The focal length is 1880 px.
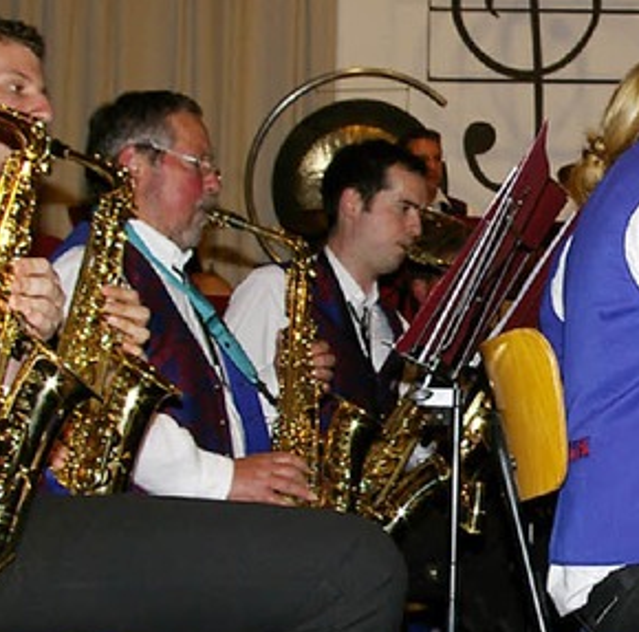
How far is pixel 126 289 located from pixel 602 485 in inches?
43.7

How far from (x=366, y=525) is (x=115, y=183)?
51.4 inches

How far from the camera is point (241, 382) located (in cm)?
422

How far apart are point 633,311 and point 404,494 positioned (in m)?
1.78

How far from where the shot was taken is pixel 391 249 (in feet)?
17.2

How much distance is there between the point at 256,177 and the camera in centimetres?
782

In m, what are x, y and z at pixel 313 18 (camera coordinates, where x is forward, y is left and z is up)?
(7.93, 0.02, 1.24)

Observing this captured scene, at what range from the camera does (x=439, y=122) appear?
25.8ft

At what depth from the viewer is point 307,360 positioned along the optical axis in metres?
4.55

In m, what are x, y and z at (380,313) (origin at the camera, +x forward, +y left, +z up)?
(5.35, -0.17, 0.01)

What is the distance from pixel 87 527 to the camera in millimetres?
2506

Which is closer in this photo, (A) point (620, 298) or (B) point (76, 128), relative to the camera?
(A) point (620, 298)

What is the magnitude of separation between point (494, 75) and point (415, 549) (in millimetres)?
3835

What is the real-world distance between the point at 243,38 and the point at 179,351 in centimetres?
425

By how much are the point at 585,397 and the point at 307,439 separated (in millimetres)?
1699

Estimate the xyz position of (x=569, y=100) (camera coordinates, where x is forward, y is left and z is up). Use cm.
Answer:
(789, -105, 90)

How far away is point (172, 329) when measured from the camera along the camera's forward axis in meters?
3.88

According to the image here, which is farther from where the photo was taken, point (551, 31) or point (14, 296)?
point (551, 31)

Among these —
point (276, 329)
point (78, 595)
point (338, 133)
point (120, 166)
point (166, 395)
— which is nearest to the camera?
point (78, 595)

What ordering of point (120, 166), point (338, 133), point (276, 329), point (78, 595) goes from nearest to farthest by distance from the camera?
point (78, 595)
point (120, 166)
point (276, 329)
point (338, 133)

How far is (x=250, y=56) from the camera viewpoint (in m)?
7.90

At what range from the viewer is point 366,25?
314 inches

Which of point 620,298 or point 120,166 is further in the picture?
point 120,166
